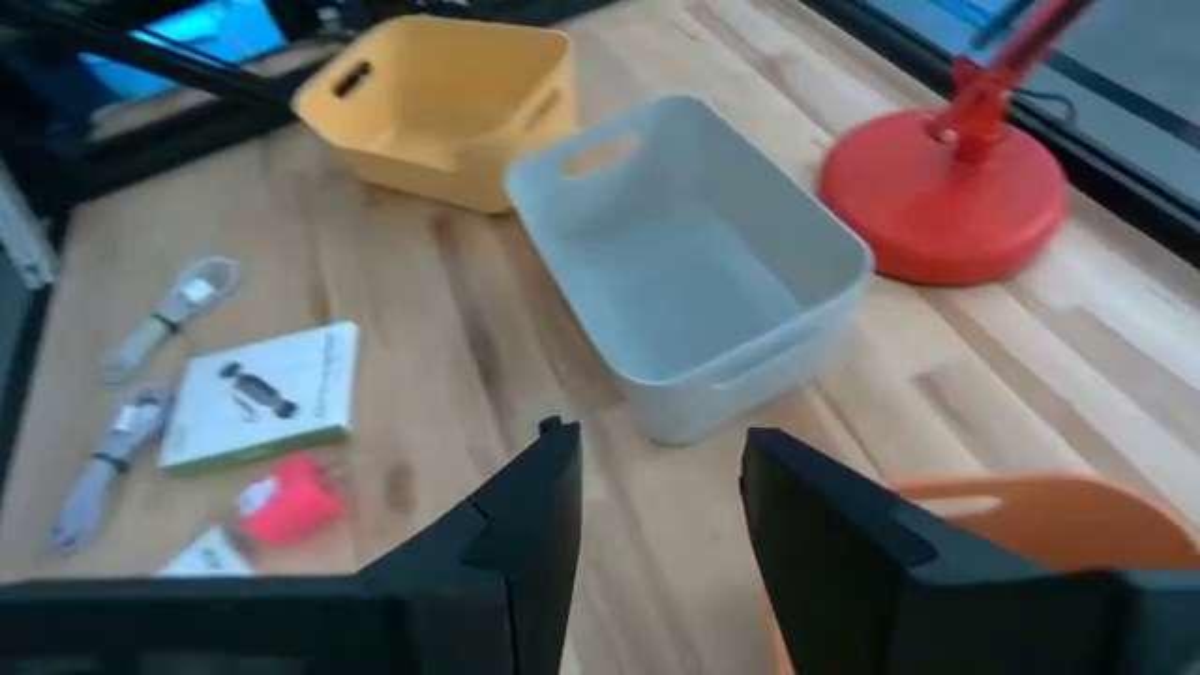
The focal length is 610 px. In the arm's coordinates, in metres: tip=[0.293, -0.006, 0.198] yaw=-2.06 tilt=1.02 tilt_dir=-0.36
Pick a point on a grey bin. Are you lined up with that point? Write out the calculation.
Grey bin: pixel (685, 263)
Going straight down, the gripper lands at: (729, 658)
Error right in the picture ≈ -0.003 m
Error up in the picture ≈ 0.240 m
Picture right, in the arm's axes = (cos(yaw), sin(yaw)) = (cos(-2.06), sin(-2.06)) = (-0.470, -0.883)
Picture up, in the arm's axes = (-sin(yaw), cos(yaw)) = (0.883, -0.470)
Move = error right × picture right + error up × picture up = -0.003 × (-0.470, -0.883) + 0.240 × (0.883, -0.470) = (0.213, -0.110) m
New position = tip + move = (0.293, -0.006) + (0.213, -0.110) = (0.506, -0.116) m
Length of the move = √(0.213² + (-0.110)²) = 0.240 m
Lined up (within 0.02 m)? 0.240 ≥ 0.02, so no
